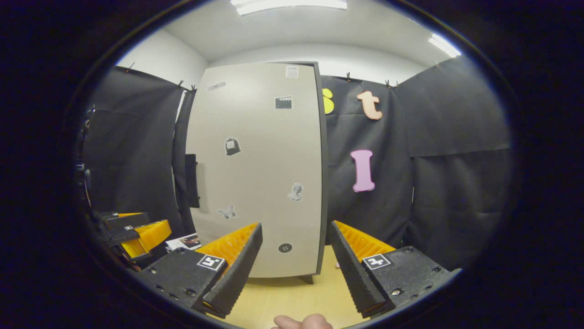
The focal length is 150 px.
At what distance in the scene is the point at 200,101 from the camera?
0.197 meters

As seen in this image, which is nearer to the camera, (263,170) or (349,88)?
(263,170)

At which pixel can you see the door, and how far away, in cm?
(259, 169), 22.3 cm

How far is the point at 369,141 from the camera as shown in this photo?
2.324 ft

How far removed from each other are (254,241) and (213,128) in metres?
0.198

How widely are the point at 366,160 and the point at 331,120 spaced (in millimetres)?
305

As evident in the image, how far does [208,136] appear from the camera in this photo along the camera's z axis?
0.672ft

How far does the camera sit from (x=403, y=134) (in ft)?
2.230

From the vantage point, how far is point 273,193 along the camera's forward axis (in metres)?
0.229

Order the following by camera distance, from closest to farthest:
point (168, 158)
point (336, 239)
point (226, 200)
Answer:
point (336, 239), point (226, 200), point (168, 158)

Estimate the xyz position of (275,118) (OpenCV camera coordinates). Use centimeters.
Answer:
(-2.9, -9.1, 22.5)

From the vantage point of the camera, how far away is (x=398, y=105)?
0.691 metres

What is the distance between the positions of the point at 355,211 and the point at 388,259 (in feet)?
2.346

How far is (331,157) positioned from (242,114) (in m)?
0.589

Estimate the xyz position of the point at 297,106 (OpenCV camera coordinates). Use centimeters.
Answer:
(0.6, -11.9, 23.1)

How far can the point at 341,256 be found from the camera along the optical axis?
0.318 feet

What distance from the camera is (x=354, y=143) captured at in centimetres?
72.1

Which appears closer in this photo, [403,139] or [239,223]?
[239,223]
